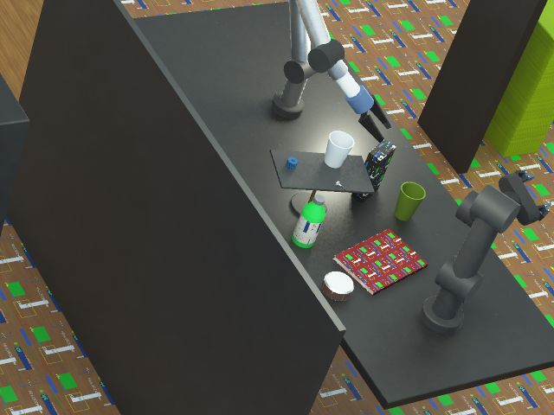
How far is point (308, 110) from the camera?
5.63 m

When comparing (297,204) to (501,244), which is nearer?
(297,204)

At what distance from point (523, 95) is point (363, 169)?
1.66m

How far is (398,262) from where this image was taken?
5213mm

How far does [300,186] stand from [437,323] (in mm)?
531

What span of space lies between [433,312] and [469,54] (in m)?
1.76

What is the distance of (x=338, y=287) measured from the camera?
503.6 centimetres

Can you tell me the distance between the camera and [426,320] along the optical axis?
506.3 cm

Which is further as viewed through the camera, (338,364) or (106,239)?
(338,364)

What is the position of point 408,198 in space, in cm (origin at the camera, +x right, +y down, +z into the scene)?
(37.2, -2.6, 530.8)

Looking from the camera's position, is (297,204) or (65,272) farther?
(65,272)

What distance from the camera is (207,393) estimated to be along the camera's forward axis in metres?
5.02

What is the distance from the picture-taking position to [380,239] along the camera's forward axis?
17.260ft

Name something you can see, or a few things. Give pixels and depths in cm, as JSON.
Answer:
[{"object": "box", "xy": [376, 167], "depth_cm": 528.8}, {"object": "cup", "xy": [409, 201], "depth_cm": 531.3}]

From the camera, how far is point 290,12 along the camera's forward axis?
212.58 inches

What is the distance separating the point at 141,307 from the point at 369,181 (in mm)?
732

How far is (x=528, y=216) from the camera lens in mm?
5116

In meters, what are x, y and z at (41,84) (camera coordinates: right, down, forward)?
(-0.702, -0.369, 5.591)
